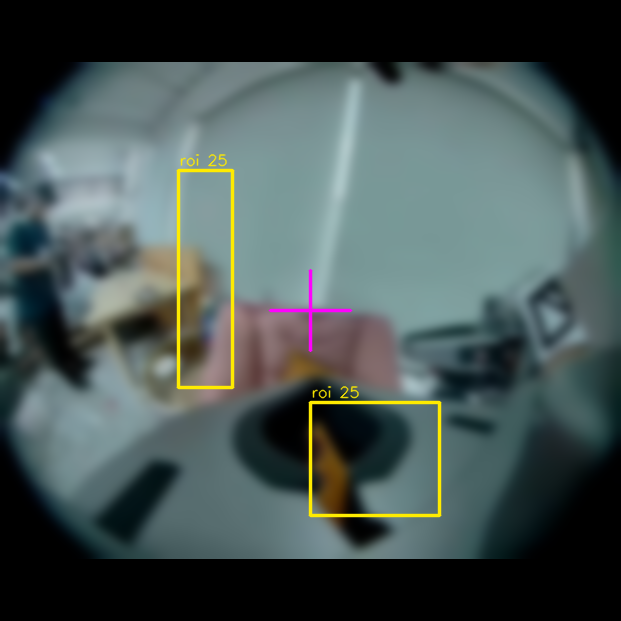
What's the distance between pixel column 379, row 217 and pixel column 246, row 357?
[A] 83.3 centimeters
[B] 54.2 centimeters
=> A
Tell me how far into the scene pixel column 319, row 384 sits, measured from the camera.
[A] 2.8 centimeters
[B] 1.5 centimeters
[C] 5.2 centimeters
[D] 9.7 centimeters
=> D
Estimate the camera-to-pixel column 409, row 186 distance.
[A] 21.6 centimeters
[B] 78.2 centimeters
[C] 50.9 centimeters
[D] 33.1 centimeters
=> C
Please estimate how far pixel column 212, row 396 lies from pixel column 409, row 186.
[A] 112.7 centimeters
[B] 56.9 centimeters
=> A
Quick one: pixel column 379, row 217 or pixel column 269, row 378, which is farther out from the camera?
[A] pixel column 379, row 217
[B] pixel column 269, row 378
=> A
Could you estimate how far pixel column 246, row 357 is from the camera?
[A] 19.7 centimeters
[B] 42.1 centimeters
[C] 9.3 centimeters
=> B
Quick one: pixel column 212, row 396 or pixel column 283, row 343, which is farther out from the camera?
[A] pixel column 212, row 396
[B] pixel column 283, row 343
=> B
